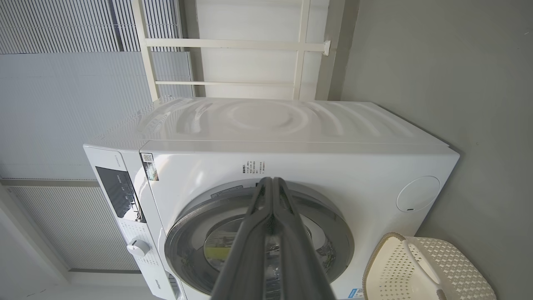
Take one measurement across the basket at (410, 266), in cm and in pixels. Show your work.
Real size ≈ 22.7 cm
Opposite edges: (367, 266), (474, 266)
Size in the image = 474 - 367 = 107 px
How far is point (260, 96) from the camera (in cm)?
109.7
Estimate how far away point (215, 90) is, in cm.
107.2
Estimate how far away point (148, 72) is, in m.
0.913
